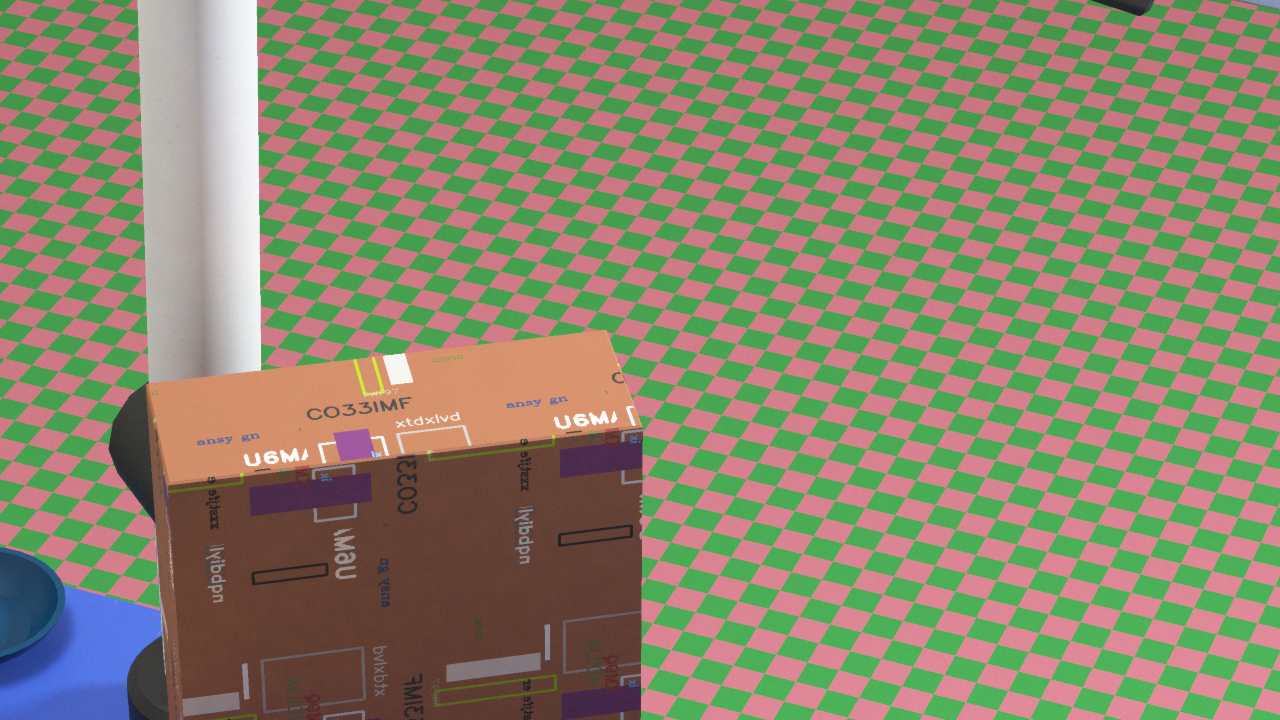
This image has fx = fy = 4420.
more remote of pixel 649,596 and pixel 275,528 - pixel 649,596
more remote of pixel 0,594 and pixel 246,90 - pixel 0,594
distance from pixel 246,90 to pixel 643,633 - 4 feet
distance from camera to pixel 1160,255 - 11 feet
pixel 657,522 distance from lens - 10 feet
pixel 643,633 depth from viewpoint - 9 feet
